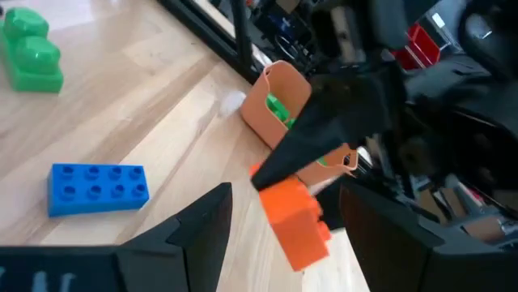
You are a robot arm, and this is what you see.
* **the blue block at (91,187) lateral side relative to the gripper:** left
* **gripper advance needed to reach the green block at (31,55):** 119 mm
* **measured fingertip distance to the orange block at (290,205):** 14 mm
